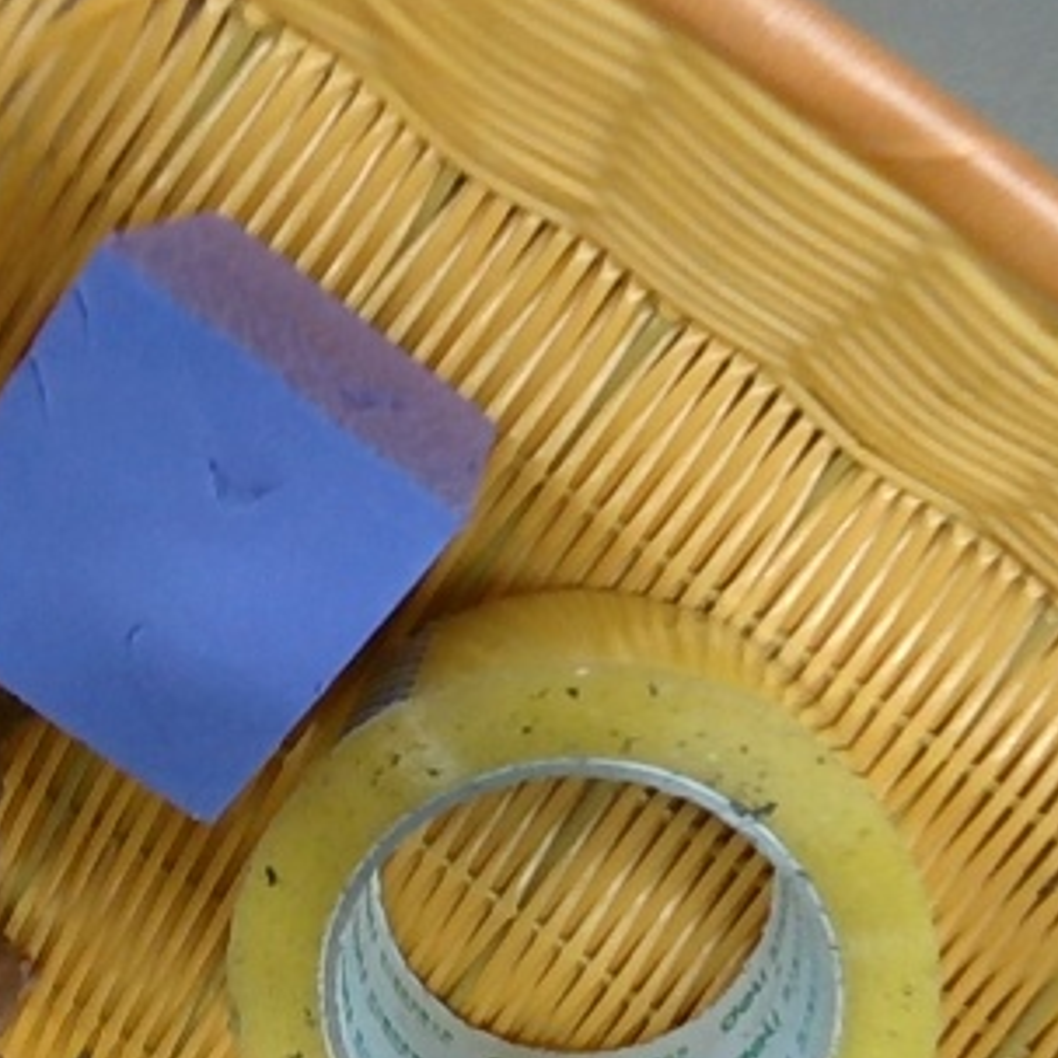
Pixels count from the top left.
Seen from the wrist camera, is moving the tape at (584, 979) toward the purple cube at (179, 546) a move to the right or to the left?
Left

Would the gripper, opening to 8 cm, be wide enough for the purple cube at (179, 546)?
Yes

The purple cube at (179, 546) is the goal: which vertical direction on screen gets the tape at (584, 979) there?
Up

